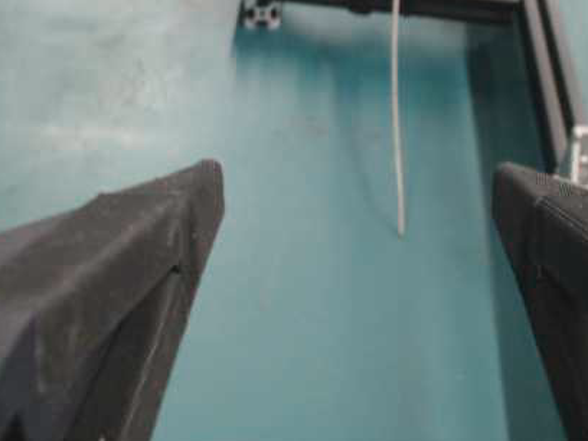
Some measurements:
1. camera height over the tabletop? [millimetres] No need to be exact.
317 mm.
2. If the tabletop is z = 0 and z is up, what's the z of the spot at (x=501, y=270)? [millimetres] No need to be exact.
0 mm.
